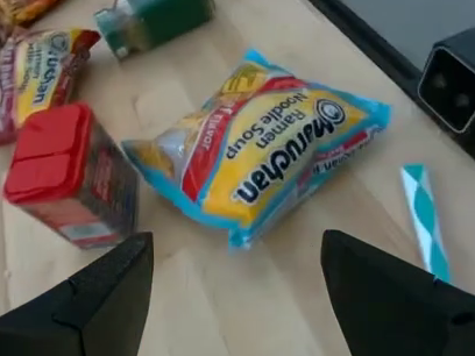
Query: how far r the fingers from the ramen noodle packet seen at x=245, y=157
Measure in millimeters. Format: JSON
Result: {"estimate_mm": 103}
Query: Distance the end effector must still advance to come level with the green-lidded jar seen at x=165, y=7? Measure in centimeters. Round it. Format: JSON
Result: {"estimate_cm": 27}
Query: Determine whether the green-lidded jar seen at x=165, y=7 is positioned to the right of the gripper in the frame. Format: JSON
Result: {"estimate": false}
